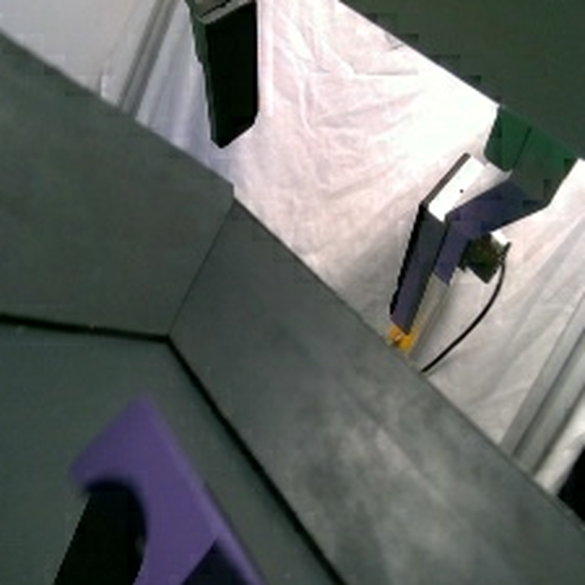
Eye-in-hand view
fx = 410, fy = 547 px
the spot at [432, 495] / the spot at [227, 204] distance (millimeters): 427
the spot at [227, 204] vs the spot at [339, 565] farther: spot at [227, 204]
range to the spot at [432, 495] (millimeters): 413
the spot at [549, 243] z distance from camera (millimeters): 525
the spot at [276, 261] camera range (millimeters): 584
